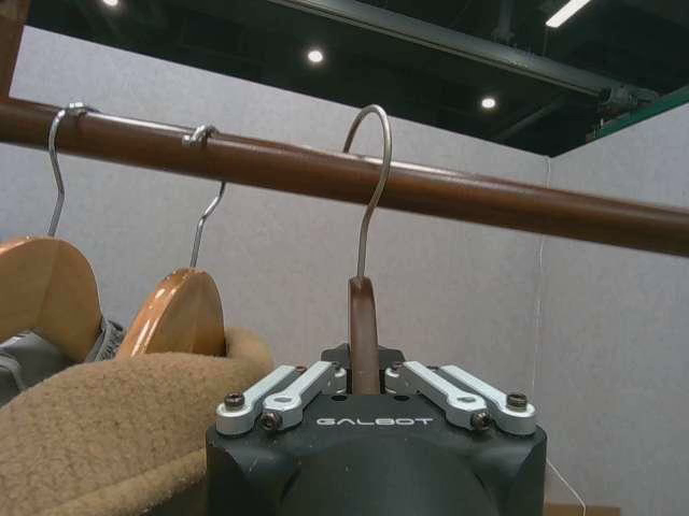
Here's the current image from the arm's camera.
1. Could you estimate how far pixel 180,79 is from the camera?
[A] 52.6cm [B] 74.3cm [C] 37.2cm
B
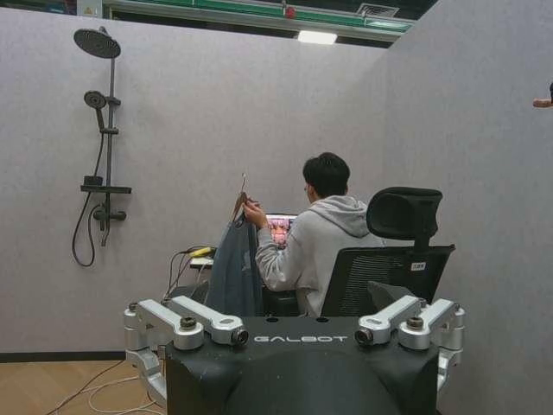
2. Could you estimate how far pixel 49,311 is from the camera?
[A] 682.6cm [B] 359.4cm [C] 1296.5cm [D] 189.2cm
D
